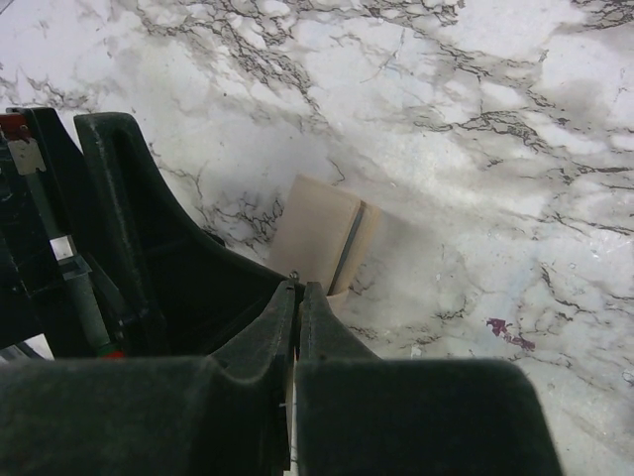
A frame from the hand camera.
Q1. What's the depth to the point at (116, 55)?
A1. approximately 30.6 centimeters

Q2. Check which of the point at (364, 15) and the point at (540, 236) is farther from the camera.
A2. the point at (364, 15)

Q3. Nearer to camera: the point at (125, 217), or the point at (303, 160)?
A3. the point at (125, 217)

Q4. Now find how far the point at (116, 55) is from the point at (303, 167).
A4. approximately 19.3 centimeters

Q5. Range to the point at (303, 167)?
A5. approximately 24.5 centimeters

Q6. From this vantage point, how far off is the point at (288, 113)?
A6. approximately 24.9 centimeters

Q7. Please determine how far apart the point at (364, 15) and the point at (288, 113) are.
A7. approximately 7.2 centimeters

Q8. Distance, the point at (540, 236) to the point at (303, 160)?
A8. approximately 14.1 centimeters

